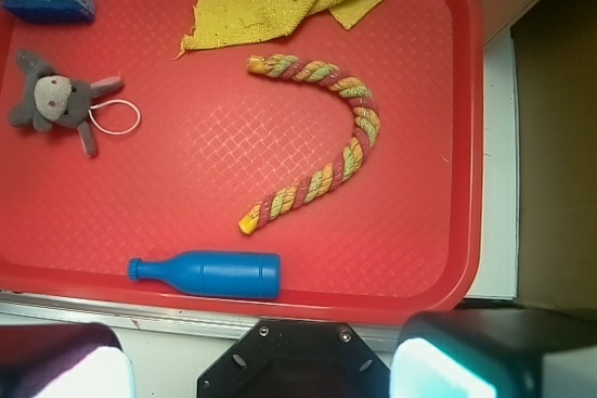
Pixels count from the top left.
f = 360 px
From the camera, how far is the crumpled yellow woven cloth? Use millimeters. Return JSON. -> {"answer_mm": 271}
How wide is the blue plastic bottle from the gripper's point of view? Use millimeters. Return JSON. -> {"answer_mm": 31}
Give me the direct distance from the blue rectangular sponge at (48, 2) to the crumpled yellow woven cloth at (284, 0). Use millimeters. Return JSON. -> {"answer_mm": 194}
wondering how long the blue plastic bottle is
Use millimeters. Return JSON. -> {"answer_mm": 112}
